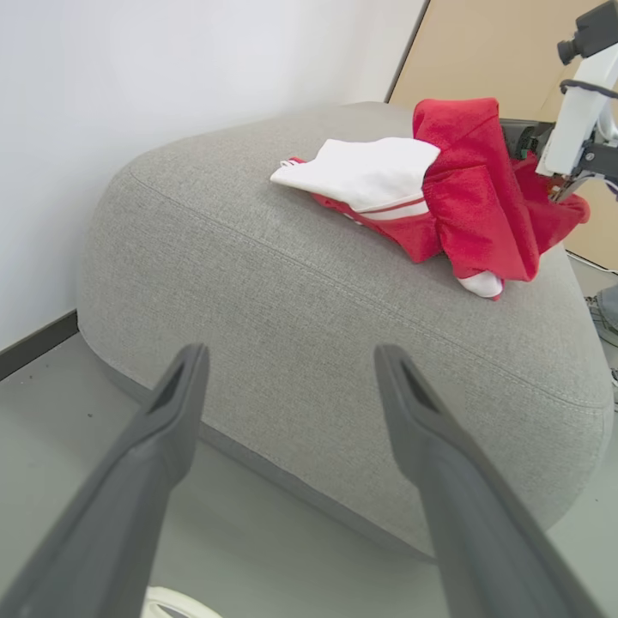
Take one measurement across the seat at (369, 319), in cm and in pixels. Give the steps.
Physical size ≈ 51.0 cm
Endpoints: (139, 156), (591, 476)
Size in the image = √((591 - 139)² + (476 - 156)²) = 554 px
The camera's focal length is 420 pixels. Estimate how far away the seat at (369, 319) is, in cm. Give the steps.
Depth = focal length · physical size / size in the image = 420 · 51.0 / 554 = 38.7 cm
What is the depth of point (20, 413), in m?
0.512
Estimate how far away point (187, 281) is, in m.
0.382
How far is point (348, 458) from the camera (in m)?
0.391
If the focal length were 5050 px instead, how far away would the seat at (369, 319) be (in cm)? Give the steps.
Depth = focal length · physical size / size in the image = 5050 · 51.0 / 554 = 464.9 cm
